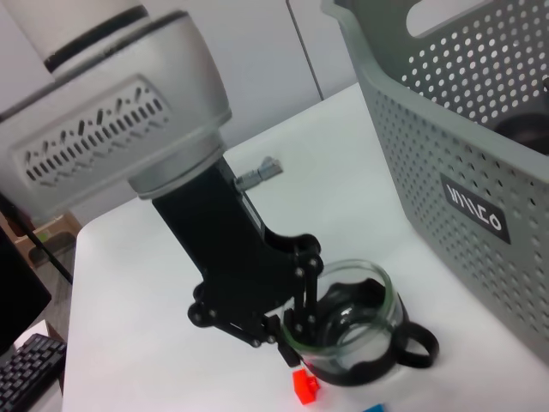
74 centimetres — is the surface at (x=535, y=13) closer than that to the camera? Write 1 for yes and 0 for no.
1
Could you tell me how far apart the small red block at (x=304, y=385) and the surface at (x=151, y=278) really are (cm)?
25.1
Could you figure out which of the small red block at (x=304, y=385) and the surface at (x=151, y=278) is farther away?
surface at (x=151, y=278)
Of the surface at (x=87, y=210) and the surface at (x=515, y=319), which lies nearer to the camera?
surface at (x=515, y=319)
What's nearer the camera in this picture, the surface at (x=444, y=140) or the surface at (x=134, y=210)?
surface at (x=444, y=140)
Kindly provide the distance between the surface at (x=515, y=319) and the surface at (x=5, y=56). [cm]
61.8
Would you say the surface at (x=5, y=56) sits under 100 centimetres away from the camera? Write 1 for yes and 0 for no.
1
